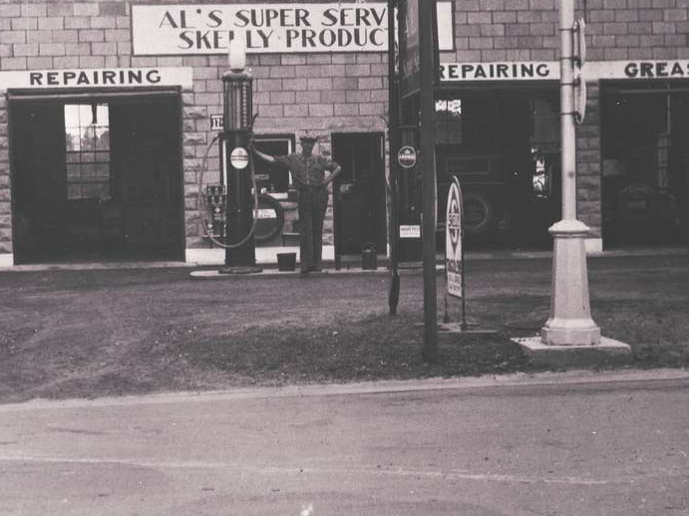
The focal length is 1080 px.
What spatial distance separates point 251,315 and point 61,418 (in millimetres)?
3893

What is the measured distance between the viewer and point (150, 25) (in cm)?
1971

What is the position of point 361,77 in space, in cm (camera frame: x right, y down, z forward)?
(32, -340, 2019)

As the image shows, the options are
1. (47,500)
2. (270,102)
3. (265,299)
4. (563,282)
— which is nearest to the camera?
(47,500)

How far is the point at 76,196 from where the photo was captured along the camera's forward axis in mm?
24941

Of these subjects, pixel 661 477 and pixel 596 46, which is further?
pixel 596 46

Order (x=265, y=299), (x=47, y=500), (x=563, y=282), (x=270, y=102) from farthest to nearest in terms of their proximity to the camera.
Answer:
1. (x=270, y=102)
2. (x=265, y=299)
3. (x=563, y=282)
4. (x=47, y=500)

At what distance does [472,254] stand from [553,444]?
1525 cm

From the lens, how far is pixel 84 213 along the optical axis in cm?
2486

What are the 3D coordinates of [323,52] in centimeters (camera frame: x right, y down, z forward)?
(-39, -386, 2011)

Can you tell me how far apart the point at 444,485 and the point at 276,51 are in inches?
616

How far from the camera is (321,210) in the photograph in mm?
16452

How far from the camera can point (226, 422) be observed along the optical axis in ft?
22.8

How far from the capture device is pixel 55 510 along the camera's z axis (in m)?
4.97

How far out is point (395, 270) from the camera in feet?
34.1

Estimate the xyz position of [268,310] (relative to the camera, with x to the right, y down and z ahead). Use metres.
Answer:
(-0.80, 0.55, 11.36)

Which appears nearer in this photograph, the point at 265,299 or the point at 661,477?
the point at 661,477

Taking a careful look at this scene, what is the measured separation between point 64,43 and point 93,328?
10.5m

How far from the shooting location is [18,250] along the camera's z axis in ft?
68.4

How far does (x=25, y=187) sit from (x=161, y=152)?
11.0 ft

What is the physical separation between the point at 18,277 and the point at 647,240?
13208 mm

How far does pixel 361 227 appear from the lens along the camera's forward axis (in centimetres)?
2076

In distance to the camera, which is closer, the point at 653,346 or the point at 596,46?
the point at 653,346
